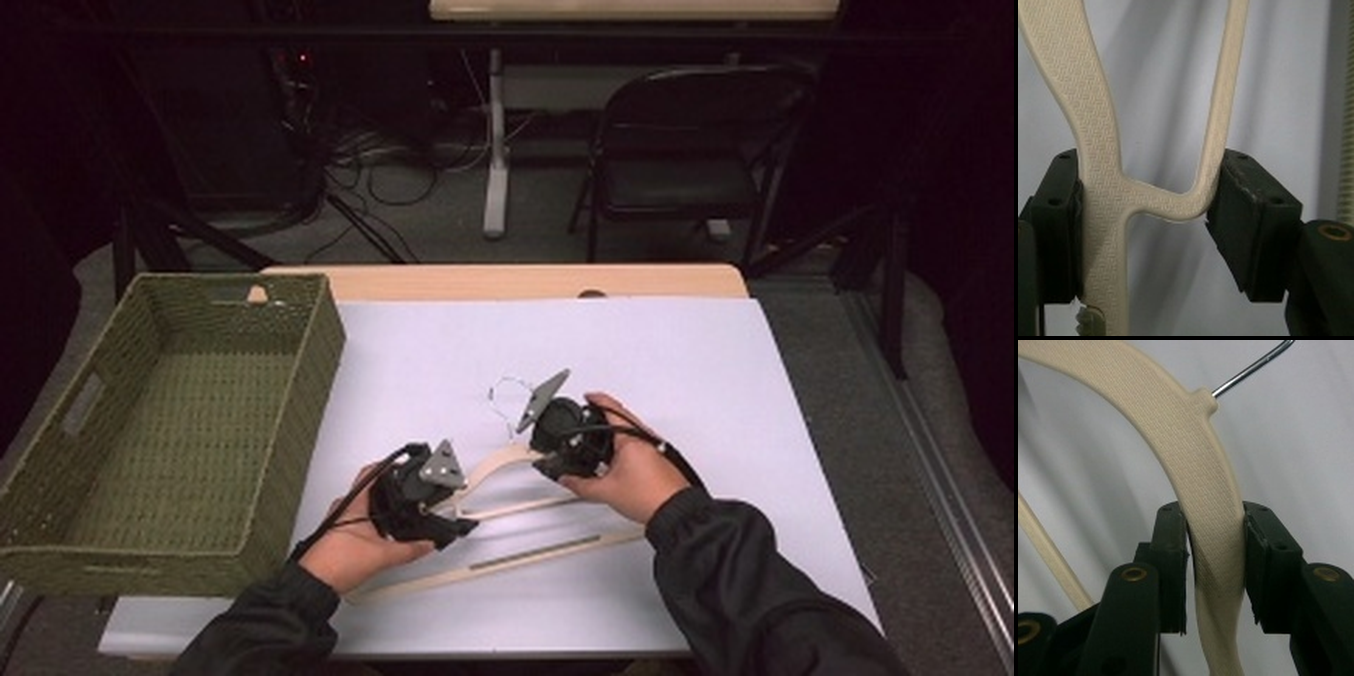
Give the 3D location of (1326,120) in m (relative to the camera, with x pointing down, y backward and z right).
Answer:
(-0.017, -0.132, 0.048)

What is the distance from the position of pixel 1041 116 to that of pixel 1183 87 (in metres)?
0.05

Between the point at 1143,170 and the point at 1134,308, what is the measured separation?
4.5 centimetres

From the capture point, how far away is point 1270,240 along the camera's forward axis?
78 millimetres

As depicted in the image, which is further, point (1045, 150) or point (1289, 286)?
point (1045, 150)

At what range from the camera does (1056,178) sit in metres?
0.08

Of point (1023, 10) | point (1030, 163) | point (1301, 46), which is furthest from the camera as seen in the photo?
point (1301, 46)

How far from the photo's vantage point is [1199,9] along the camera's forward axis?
5.56 inches

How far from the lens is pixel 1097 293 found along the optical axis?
7.9 centimetres

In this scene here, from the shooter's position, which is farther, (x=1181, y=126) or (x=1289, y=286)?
(x=1181, y=126)

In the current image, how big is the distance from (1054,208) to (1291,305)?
5.4 cm

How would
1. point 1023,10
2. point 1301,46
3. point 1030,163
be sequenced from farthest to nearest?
point 1301,46
point 1030,163
point 1023,10

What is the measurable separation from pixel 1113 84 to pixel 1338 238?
8.9 cm

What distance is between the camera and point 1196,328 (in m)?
0.11

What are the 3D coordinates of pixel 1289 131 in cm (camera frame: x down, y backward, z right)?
(-1.3, -13.2, 3.6)

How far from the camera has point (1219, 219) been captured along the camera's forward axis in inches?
3.78

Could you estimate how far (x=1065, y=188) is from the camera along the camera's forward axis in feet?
0.25

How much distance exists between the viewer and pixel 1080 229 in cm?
7.9

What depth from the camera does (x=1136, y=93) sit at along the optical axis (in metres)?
0.13

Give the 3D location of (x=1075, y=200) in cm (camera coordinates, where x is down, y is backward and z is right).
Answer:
(0.7, -7.7, -2.5)

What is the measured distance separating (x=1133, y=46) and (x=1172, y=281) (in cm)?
8.6

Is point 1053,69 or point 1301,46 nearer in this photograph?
point 1053,69
